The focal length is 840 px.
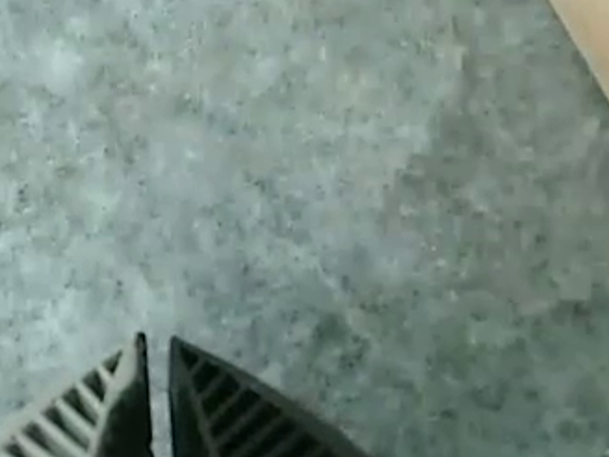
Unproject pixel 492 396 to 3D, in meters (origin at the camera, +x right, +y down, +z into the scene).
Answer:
(0.030, 0.027, 0.137)

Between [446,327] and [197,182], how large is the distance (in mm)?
50

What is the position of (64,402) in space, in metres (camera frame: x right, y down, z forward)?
(-0.031, 0.022, 0.106)

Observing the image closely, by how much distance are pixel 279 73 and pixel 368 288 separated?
4.2cm

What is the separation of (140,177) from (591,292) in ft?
0.258

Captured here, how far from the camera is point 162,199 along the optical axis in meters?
0.148

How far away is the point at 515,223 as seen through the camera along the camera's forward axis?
0.467 feet

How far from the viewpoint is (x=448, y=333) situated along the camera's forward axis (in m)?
0.139

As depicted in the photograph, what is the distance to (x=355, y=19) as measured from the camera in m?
0.152

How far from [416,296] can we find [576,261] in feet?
0.085

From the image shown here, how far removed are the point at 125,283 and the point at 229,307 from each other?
0.019 metres

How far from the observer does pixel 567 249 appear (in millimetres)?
141

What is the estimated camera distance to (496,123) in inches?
5.76

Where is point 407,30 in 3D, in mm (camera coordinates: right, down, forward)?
(18, -35, 151)

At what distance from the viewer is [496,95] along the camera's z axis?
147 mm

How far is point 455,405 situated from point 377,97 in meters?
0.054

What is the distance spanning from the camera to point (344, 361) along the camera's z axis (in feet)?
0.458

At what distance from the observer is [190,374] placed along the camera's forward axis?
0.385 feet
